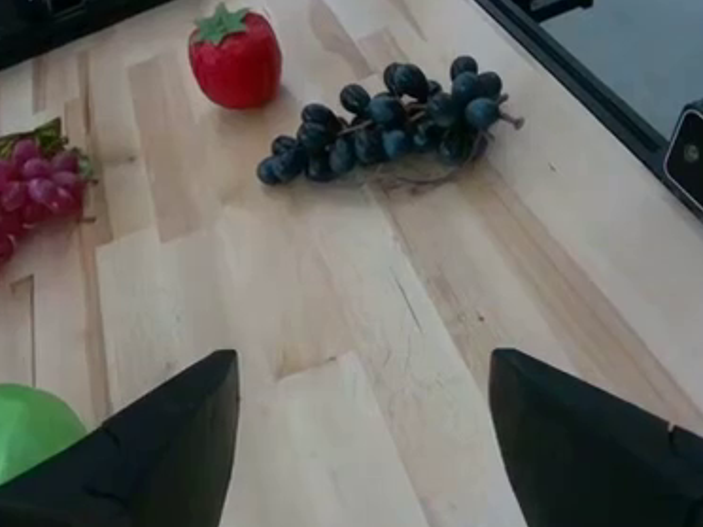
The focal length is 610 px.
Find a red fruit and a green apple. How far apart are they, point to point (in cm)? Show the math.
Red fruit: at (233, 40), depth ~ 40.4 cm
Green apple: at (0, 427), depth ~ 25.2 cm
Difference across the image ~ 22.9 cm
Depth difference = 40.4 - 25.2 = 15.2 cm
Straight-line distance = sqrt(difference across the image**2 + depth difference**2) = sqrt(22.9**2 + 15.2**2) = 27.5 cm
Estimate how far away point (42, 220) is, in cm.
41.6
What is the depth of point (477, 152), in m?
0.371
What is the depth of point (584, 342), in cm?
28.3
